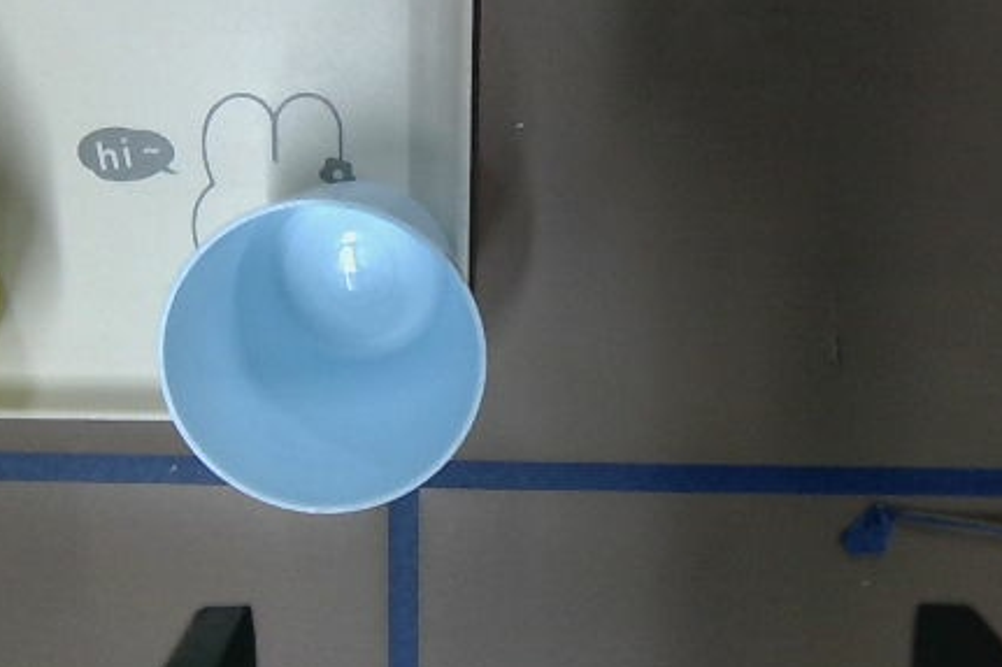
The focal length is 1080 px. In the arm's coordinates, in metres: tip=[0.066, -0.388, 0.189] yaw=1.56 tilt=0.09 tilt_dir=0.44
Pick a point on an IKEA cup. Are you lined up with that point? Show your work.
IKEA cup: at (321, 321)
Going straight down, the gripper lands at: (529, 308)
Error right in the picture ≈ -0.065 m
Error up in the picture ≈ -0.001 m
Picture right, in the arm's axes = (cos(yaw), sin(yaw)) = (cos(1.56), sin(1.56)) = (0.011, 1.000)
Picture up, in the arm's axes = (-sin(yaw), cos(yaw)) = (-1.000, 0.011)
Move = error right × picture right + error up × picture up = -0.065 × (0.011, 1.000) + (-0.001) × (-1.000, 0.011) = (0.000, -0.065) m
Target = tip + move = (0.066, -0.388) + (0.000, -0.065) = (0.066, -0.453) m
Length of the move = √(0.000² + (-0.065)²) = 0.065 m
Lined up (within 0.02 m)? 0.065 ≥ 0.02, so no
